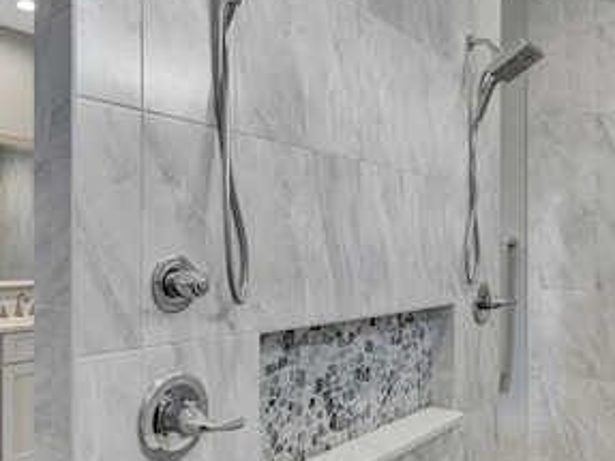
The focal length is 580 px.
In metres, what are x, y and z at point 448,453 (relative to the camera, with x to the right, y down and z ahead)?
(0.48, 0.78, 2.07)

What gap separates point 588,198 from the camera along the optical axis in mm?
3060

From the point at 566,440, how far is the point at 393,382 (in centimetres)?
157

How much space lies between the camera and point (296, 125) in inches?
56.5

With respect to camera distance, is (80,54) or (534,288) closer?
(80,54)

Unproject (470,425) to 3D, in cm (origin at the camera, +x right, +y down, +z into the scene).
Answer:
(59, 73, 223)

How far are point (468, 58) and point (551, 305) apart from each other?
1.47 meters

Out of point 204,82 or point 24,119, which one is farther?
point 24,119

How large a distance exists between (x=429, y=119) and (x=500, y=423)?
1.95 m

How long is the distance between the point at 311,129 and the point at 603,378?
2.28 metres

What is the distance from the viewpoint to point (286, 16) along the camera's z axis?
1.42m

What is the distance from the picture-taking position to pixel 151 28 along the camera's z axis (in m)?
1.08

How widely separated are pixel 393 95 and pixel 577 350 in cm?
193

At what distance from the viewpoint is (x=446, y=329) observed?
7.09 ft

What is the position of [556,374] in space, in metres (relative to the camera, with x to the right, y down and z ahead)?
(1.24, 0.74, 3.11)

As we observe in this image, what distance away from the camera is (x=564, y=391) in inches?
121

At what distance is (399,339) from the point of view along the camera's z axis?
6.61 feet

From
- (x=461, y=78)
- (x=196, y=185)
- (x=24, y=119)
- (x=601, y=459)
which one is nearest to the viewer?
(x=196, y=185)

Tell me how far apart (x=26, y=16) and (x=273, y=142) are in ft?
9.93

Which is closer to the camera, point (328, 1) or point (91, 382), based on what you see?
point (91, 382)

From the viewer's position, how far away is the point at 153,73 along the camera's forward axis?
1.08 metres

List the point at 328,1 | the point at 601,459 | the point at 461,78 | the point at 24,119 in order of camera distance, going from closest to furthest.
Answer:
the point at 328,1, the point at 461,78, the point at 601,459, the point at 24,119

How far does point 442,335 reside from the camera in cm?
217
